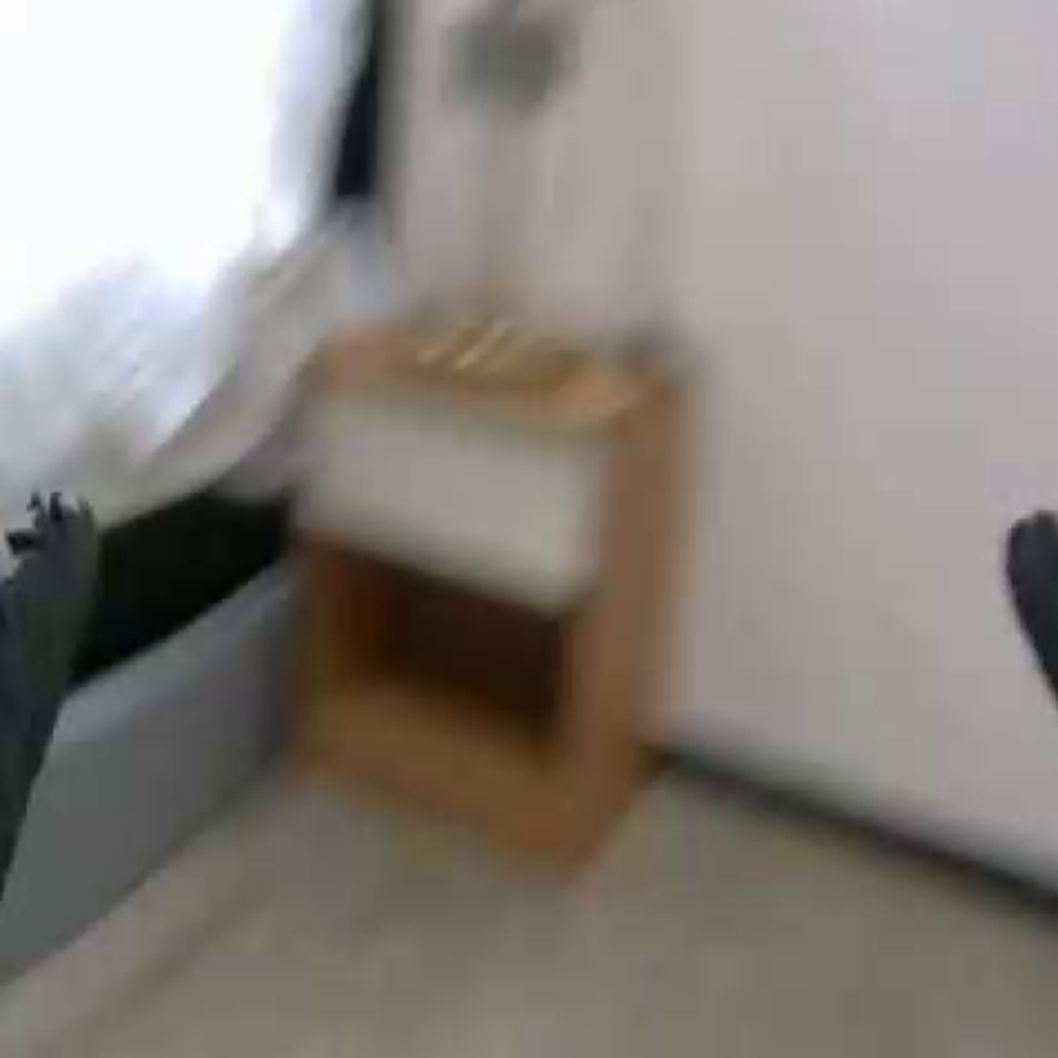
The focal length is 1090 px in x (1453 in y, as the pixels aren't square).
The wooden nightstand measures 0.5m across.
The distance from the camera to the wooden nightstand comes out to 1.3m.
